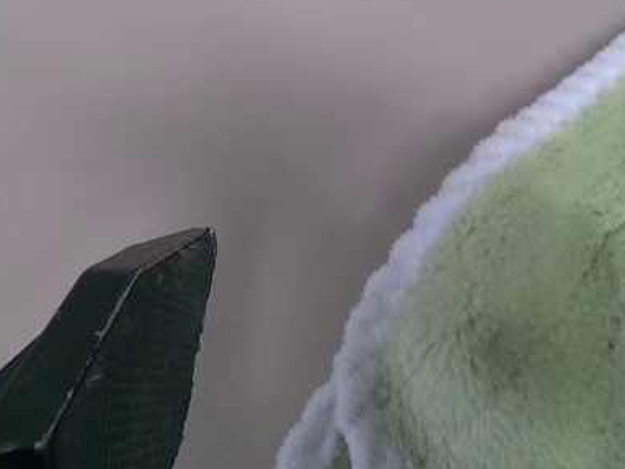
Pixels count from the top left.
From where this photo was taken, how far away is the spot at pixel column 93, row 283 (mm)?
76 mm

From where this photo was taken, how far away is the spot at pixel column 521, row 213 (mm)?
141 mm

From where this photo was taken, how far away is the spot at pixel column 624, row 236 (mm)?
136 mm

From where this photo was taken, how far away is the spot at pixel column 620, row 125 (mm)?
149 mm

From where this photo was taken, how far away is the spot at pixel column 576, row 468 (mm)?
116 mm

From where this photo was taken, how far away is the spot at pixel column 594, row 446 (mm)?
119 mm

